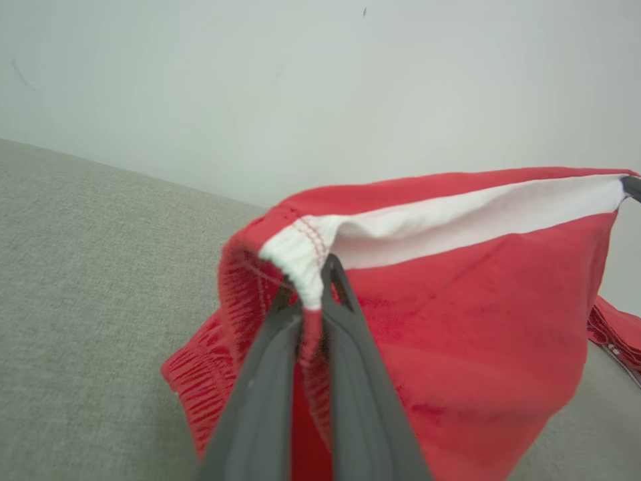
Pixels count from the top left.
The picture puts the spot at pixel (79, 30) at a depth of 0.348 m.
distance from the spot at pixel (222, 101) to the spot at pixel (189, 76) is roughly 0.049 m
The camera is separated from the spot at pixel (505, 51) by 0.460 m.
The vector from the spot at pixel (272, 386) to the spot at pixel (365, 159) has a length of 0.476 m.
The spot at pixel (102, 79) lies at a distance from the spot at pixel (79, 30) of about 0.056 m.
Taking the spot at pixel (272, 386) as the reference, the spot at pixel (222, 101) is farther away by 0.360 m.
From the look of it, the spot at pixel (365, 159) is 0.505 m from the camera.
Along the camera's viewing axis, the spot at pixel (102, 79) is 0.378 m out.
